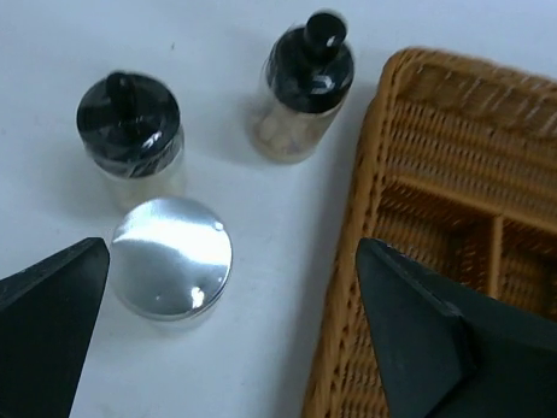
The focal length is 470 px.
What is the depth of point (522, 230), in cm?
35.0
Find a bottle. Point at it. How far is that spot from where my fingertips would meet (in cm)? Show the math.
Where the fingertips would meet: at (230, 249), depth: about 14.9 cm
Bottle: at (306, 81), depth: about 30.4 cm
Ahead = object depth - fingertip depth = 30.4 - 14.9 = 15.5 cm
Right of the fingertips: about 4.4 cm
Down from the fingertips: about -9.1 cm
Straight-line distance = sqrt(ahead^2 + right^2 + down^2) = sqrt(15.5^2 + 4.4^2 + (-9.1)^2) = 18.5 cm
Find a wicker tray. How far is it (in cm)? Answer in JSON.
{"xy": [497, 172], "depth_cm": 41.1}
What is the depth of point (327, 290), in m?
0.36
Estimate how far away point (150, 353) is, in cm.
34.1
